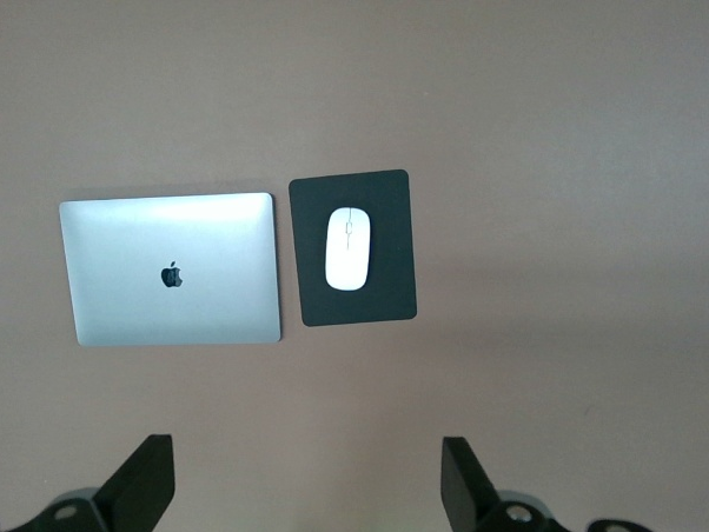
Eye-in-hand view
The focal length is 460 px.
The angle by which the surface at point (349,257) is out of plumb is 89°.
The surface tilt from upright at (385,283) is 90°.
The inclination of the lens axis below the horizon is 83°.
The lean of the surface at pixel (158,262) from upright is 90°.
